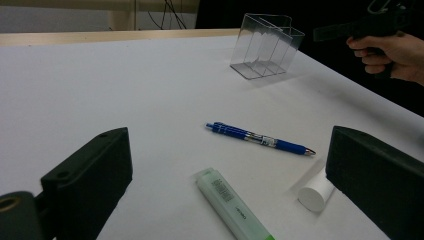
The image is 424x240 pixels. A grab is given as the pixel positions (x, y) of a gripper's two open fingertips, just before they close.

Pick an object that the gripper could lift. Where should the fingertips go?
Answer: [[256, 148], [257, 132]]

